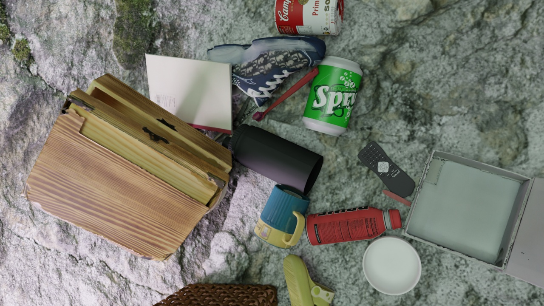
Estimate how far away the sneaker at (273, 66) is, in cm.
78.1
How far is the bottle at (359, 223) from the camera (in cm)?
74.7
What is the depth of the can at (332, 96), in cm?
74.7
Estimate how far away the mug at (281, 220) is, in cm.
77.2
